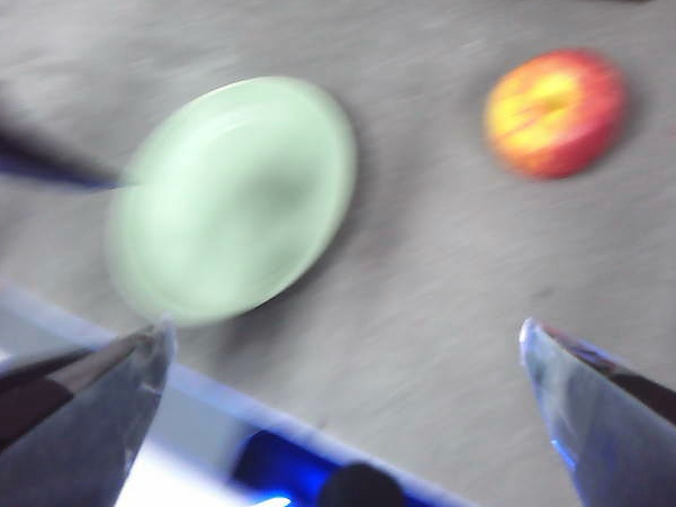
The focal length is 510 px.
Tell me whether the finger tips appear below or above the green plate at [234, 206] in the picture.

below

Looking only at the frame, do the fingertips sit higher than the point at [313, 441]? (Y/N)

Y

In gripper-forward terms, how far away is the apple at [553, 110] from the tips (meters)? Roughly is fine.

0.18 meters

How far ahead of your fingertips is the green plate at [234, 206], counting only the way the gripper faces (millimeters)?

280 millimeters

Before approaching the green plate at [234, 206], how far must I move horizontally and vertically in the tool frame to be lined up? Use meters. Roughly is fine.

left 0.10 meters, down 0.06 meters

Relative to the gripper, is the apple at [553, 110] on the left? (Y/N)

N

